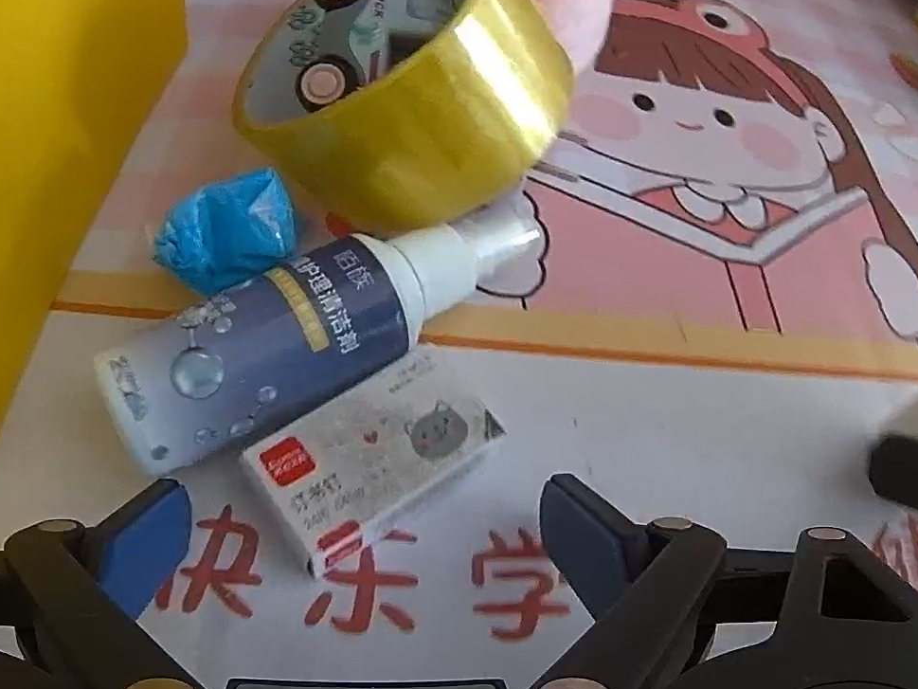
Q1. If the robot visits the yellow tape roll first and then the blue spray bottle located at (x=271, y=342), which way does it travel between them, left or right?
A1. Left

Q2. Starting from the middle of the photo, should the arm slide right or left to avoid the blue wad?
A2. Right

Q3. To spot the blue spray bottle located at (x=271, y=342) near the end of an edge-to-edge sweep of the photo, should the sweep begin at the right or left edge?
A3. Right

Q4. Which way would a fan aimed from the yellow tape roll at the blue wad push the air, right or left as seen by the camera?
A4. Left

